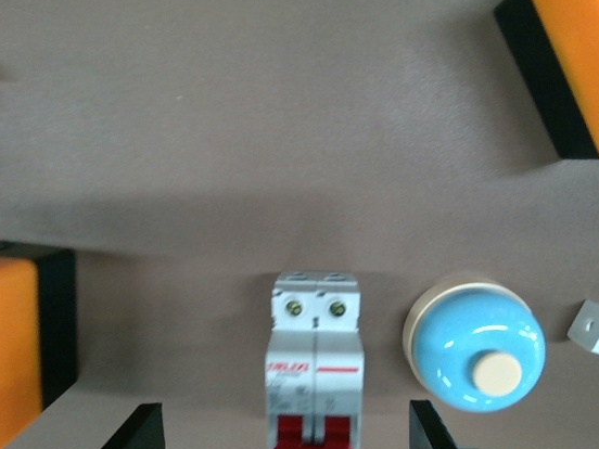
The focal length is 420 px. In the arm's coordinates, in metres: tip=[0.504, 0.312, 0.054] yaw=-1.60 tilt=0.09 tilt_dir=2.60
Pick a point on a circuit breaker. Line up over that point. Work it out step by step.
Circuit breaker: at (314, 369)
Going straight down, the gripper lands at: (286, 409)
Gap right in the picture ~ 0.011 m
Gap up in the picture ~ 0.020 m
Picture right, in the arm's axes = (cos(yaw), sin(yaw)) = (cos(-1.60), sin(-1.60)) = (-0.029, -1.000)
Picture up, in the arm's axes = (-sin(yaw), cos(yaw)) = (1.000, -0.029)
Move = gap right * picture right + gap up * picture up = 0.011 * (-0.029, -1.000) + 0.020 * (1.000, -0.029) = (0.020, -0.012) m
Goal = tip + move = (0.504, 0.312) + (0.020, -0.012) = (0.524, 0.300) m
Distance to move = sqrt(0.020**2 + (-0.012)**2) = 0.023 m
Lined up before moving (within 0.02 m)? 0.023 >= 0.02, so no
